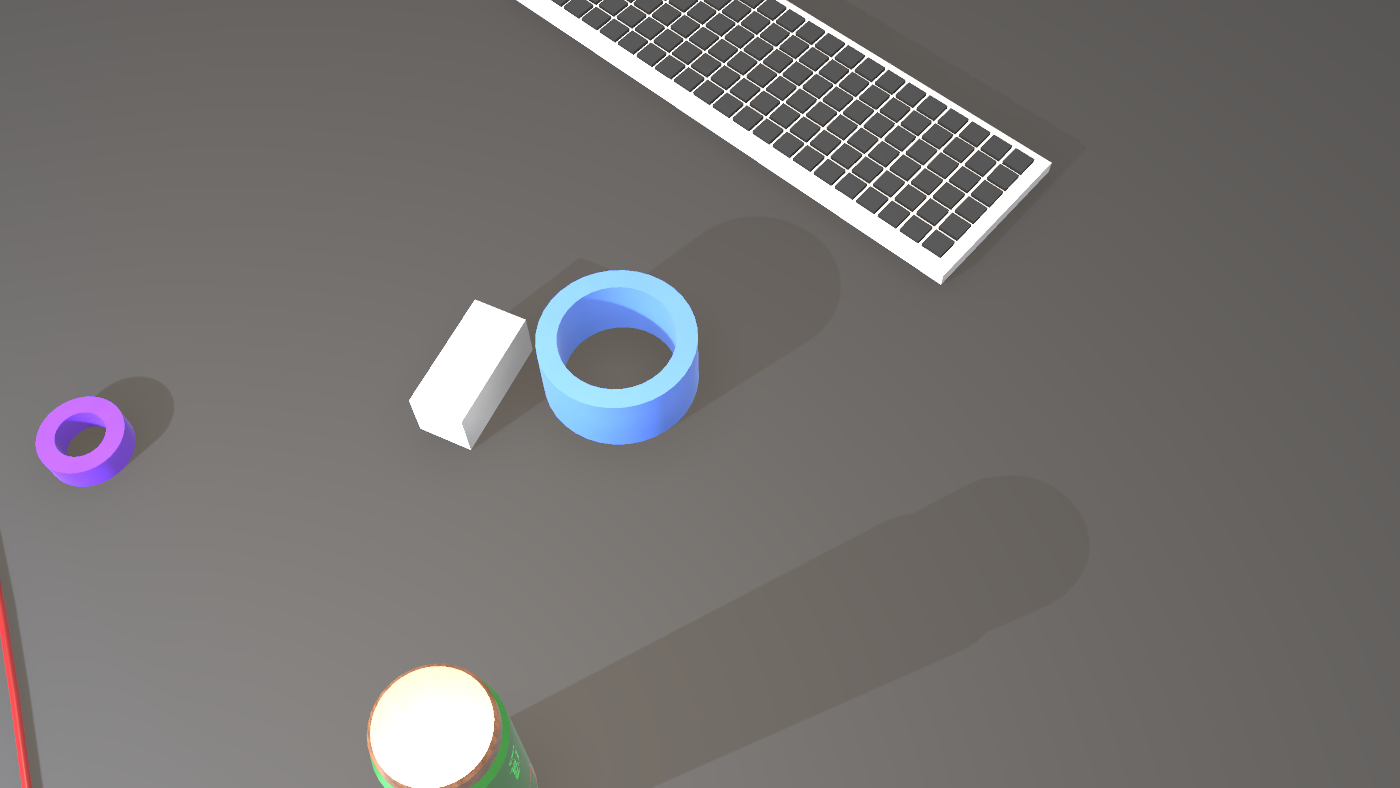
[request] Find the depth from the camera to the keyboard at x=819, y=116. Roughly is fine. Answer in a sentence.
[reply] It's roughly 98 centimetres from the lens.
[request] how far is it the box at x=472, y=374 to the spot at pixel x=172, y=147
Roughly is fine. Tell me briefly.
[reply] Roughly 33 centimetres in a straight line.
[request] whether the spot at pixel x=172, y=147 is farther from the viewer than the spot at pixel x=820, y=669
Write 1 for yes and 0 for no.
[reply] 1
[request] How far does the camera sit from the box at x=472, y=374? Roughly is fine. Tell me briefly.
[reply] About 85 centimetres.
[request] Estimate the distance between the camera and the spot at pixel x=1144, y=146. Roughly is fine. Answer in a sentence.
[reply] The spot at pixel x=1144, y=146 sits about 98 centimetres away.
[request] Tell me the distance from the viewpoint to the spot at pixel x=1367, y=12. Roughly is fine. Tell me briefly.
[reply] Looks like 105 centimetres.
